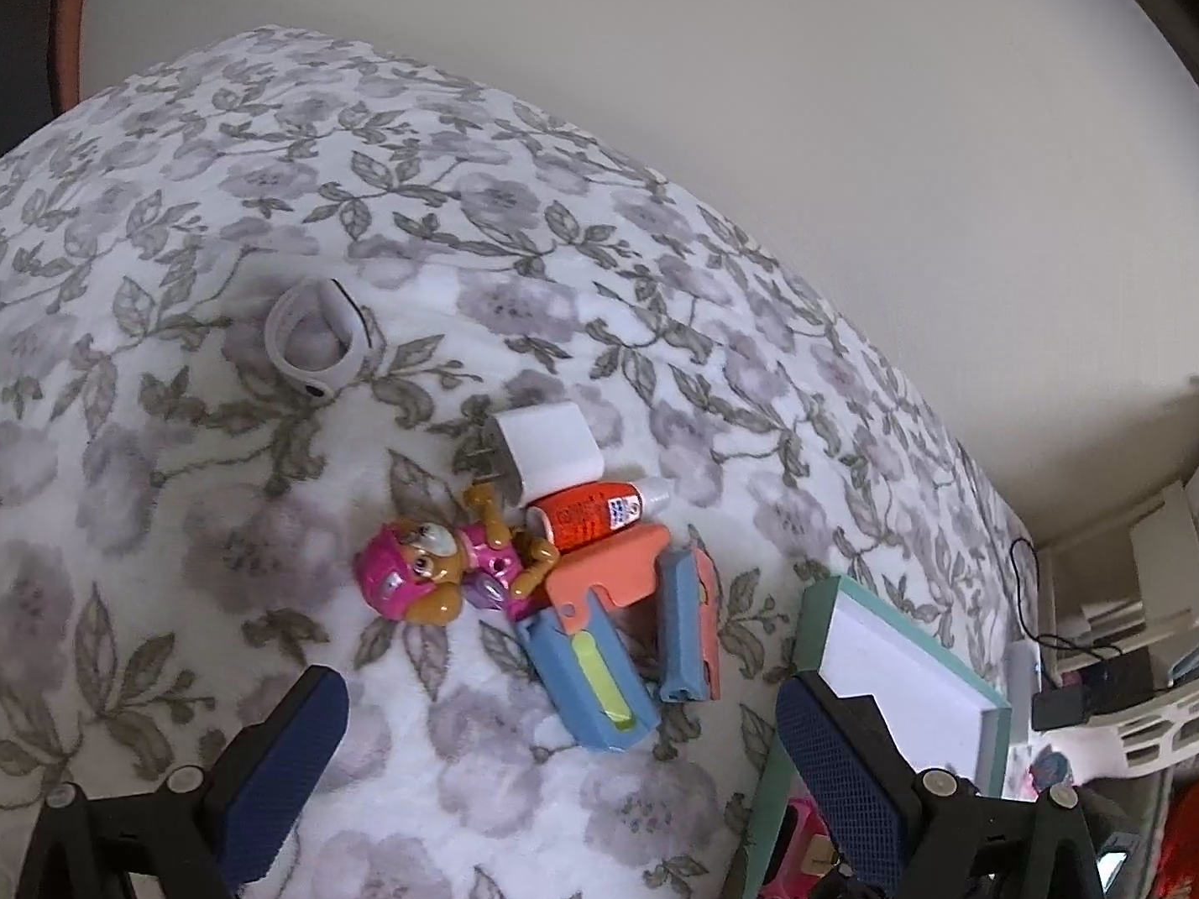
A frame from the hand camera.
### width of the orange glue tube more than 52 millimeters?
no

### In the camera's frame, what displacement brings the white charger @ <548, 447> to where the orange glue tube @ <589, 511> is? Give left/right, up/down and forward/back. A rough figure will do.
right 18 millimeters; down 27 millimeters; forward 3 millimeters

